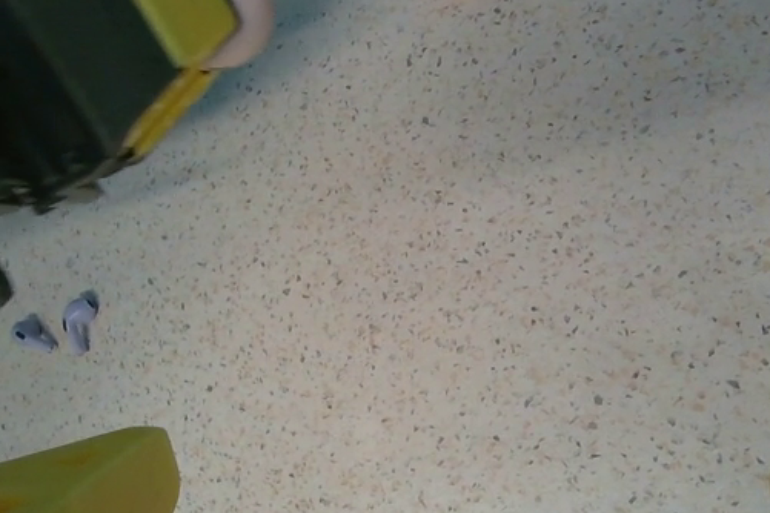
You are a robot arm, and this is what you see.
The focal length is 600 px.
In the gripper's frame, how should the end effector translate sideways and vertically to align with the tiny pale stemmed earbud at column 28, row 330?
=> left 10.6 inches; down 5.6 inches
